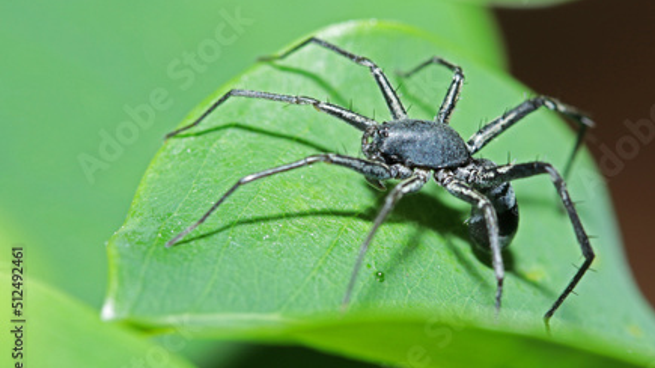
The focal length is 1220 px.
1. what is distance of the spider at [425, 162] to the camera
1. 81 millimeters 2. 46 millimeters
2. 46 millimeters
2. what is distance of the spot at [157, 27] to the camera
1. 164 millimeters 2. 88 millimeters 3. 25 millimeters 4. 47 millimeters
4. 47 millimeters
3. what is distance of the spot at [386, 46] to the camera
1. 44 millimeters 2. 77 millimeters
1. 44 millimeters
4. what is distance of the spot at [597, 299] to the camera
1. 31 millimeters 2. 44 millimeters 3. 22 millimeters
2. 44 millimeters
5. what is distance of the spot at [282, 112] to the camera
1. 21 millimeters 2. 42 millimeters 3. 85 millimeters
2. 42 millimeters
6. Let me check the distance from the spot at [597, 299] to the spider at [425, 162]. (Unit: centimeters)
0.8 centimeters
